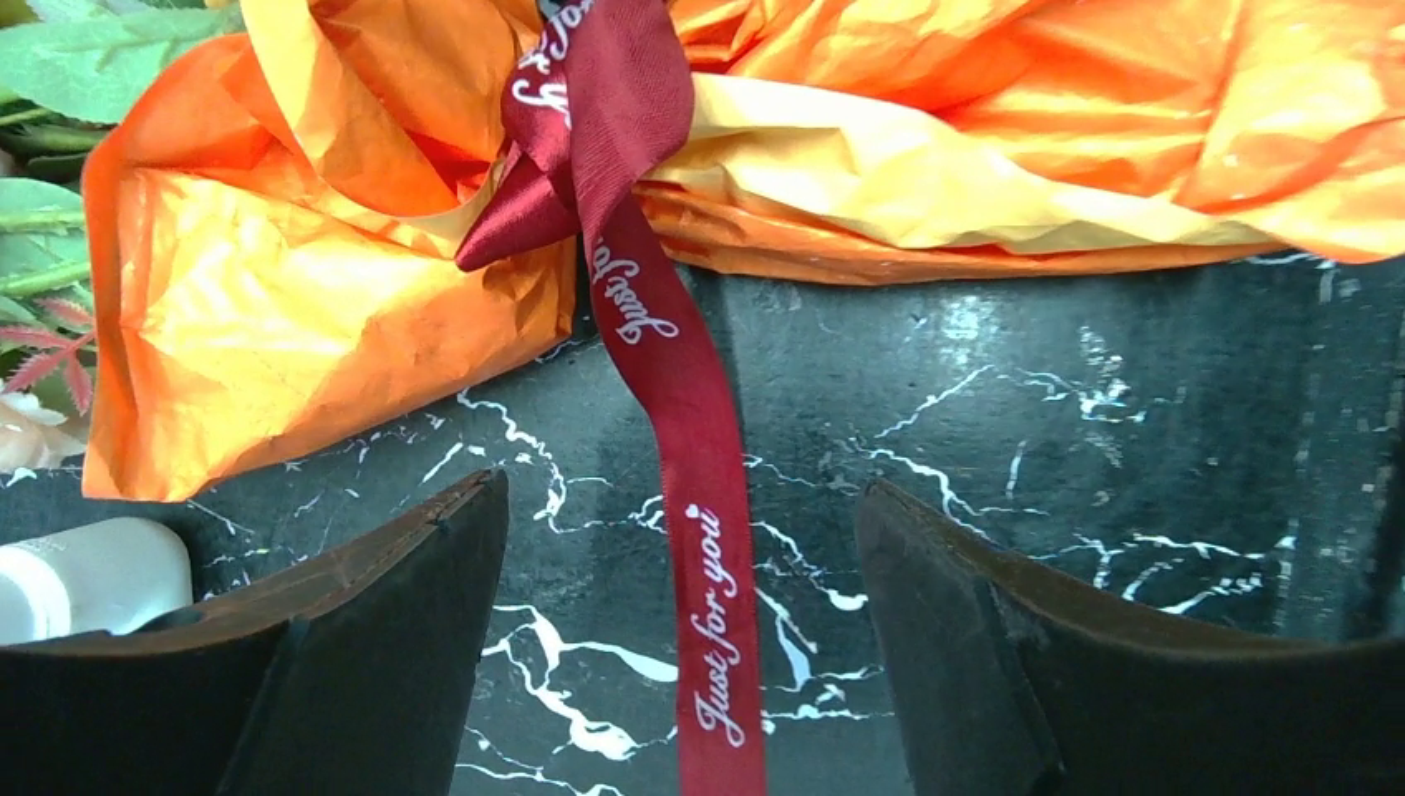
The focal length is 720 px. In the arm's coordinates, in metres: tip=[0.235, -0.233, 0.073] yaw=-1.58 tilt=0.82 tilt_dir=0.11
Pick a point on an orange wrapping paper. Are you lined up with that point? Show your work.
Orange wrapping paper: at (948, 140)
Where the gripper would land, going straight down: (702, 455)
Error right in the image ≈ 0.049 m
Error up in the image ≈ 0.066 m
Image right, in the arm's axes = (cos(yaw), sin(yaw)) = (cos(-1.58), sin(-1.58)) = (-0.009, -1.000)
Image up, in the arm's axes = (-sin(yaw), cos(yaw)) = (1.000, -0.009)
Move = error right · image right + error up · image up = 0.049 · (-0.009, -1.000) + 0.066 · (1.000, -0.009) = (0.066, -0.050) m
New position = tip + move = (0.235, -0.233) + (0.066, -0.050) = (0.301, -0.283) m
Distance to move = √(0.066² + (-0.050)²) = 0.083 m
Lined up (within 0.02 m)? 0.083 ≥ 0.02, so no
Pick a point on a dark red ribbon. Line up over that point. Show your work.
Dark red ribbon: at (597, 95)
Where the gripper would land, going straight down: (702, 455)
Error right in the image ≈ -0.012 m
Error up in the image ≈ 0.073 m
Image right, in the arm's axes = (cos(yaw), sin(yaw)) = (cos(-1.58), sin(-1.58)) = (-0.009, -1.000)
Image up, in the arm's axes = (-sin(yaw), cos(yaw)) = (1.000, -0.009)
Move = error right · image right + error up · image up = -0.012 · (-0.009, -1.000) + 0.073 · (1.000, -0.009) = (0.073, 0.011) m
New position = tip + move = (0.235, -0.233) + (0.073, 0.011) = (0.308, -0.222) m
Distance to move = √(0.073² + 0.011²) = 0.074 m
Already lined up (within 0.02 m)? 0.074 ≥ 0.02, so no
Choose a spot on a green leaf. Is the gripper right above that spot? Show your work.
Green leaf: at (85, 65)
Where the gripper would land, going straight down: (702, 455)
Error right in the image ≈ -0.133 m
Error up in the image ≈ 0.091 m
Image right, in the arm's axes = (cos(yaw), sin(yaw)) = (cos(-1.58), sin(-1.58)) = (-0.009, -1.000)
Image up, in the arm's axes = (-sin(yaw), cos(yaw)) = (1.000, -0.009)
Move = error right · image right + error up · image up = -0.133 · (-0.009, -1.000) + 0.091 · (1.000, -0.009) = (0.092, 0.132) m
New position = tip + move = (0.235, -0.233) + (0.092, 0.132) = (0.327, -0.101) m
Distance to move = √(0.092² + 0.132²) = 0.161 m
Lined up (within 0.02 m)? 0.161 ≥ 0.02, so no
